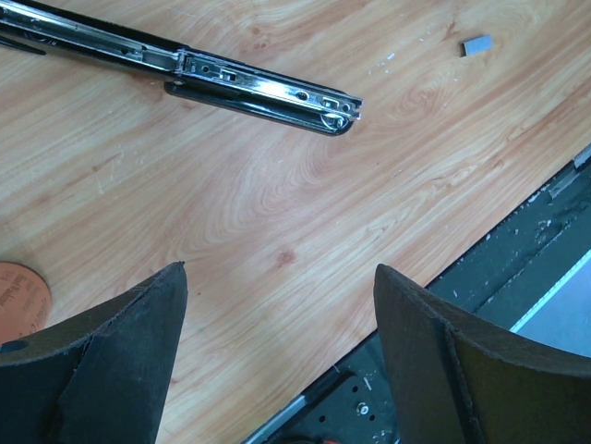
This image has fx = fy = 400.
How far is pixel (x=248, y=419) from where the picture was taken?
33.7 centimeters

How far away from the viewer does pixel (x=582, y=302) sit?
51.9 centimeters

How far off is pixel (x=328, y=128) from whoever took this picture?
32.7 centimeters

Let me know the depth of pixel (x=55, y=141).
25.2 centimeters

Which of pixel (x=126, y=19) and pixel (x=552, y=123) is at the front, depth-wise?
Pixel (x=126, y=19)

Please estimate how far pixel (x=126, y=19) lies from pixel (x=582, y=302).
59.5 centimeters

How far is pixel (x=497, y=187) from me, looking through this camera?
43.1 centimeters

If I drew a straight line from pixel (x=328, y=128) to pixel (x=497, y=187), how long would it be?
21.9 centimeters

